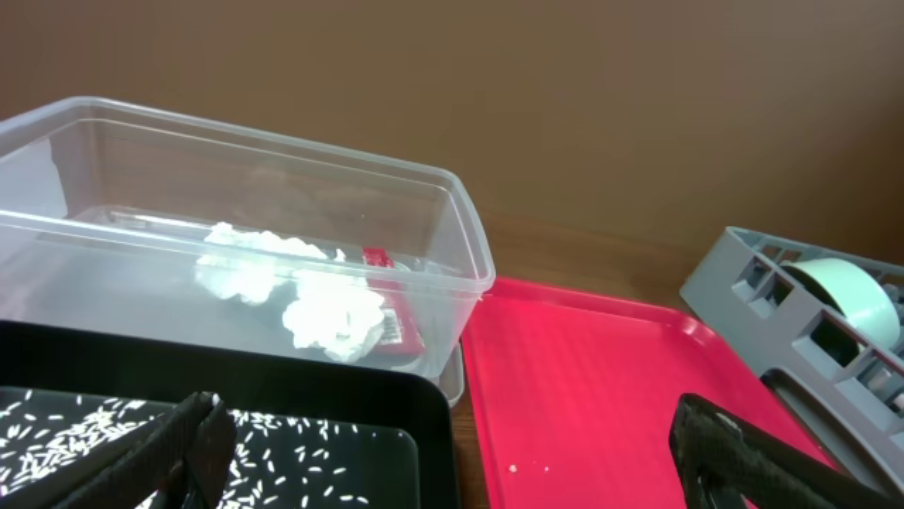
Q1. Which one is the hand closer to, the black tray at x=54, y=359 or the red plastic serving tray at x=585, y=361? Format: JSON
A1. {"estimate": "black tray"}

